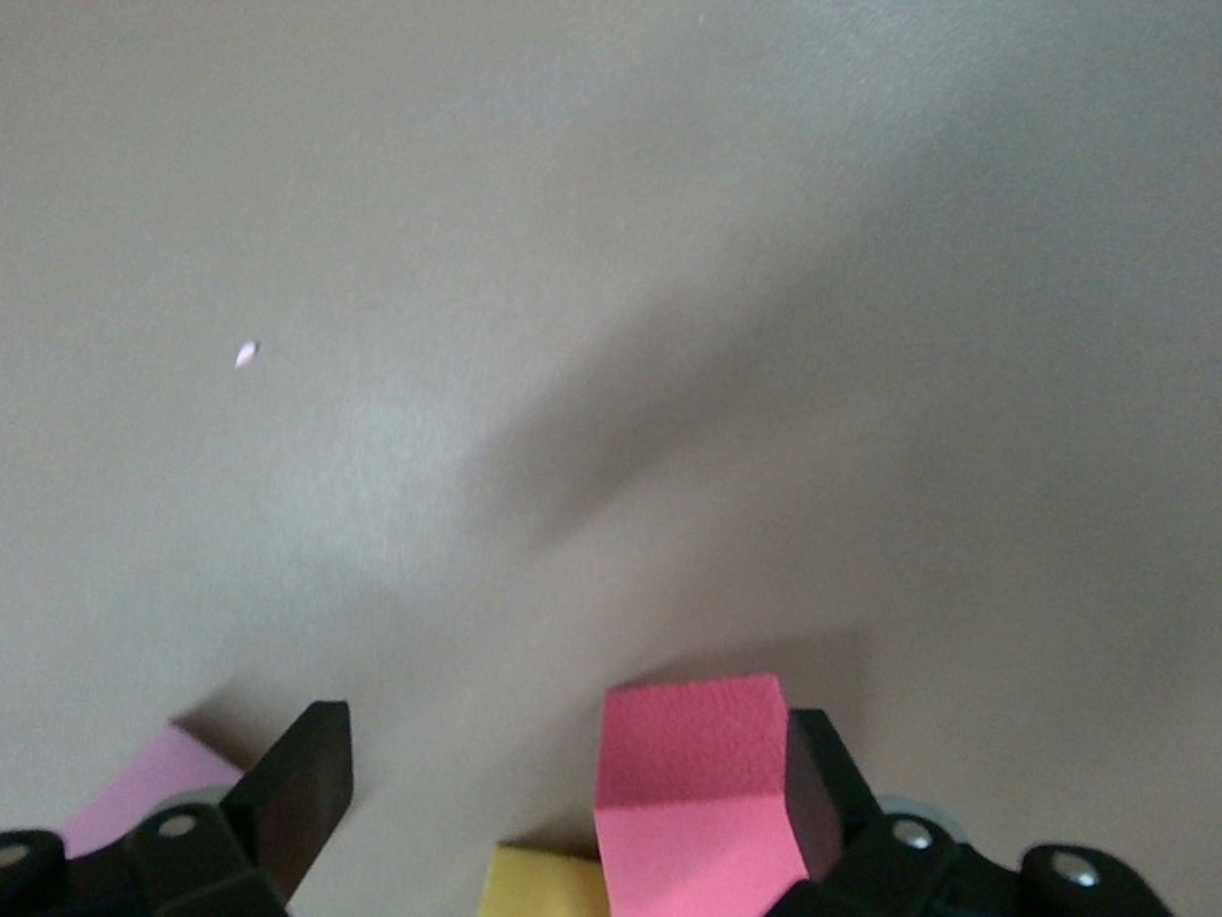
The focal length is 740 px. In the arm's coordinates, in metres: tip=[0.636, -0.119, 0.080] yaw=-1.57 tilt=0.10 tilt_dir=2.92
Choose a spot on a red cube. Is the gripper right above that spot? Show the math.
Red cube: at (692, 791)
Where the gripper would land: (592, 603)
Gap right in the image ≈ 0.030 m
Gap up in the image ≈ -0.034 m
Image right, in the arm's axes = (cos(yaw), sin(yaw)) = (cos(-1.57), sin(-1.57)) = (0.001, -1.000)
Image up, in the arm's axes = (-sin(yaw), cos(yaw)) = (1.000, 0.001)
Move = gap right × image right + gap up × image up = 0.030 × (0.001, -1.000) + (-0.034) × (1.000, 0.001) = (-0.034, -0.030) m
Goal = tip + move = (0.636, -0.119) + (-0.034, -0.030) = (0.602, -0.149) m
Distance to move = √((-0.034)² + (-0.030)²) = 0.045 m
Lined up (within 0.02 m)? 0.045 ≥ 0.02, so no
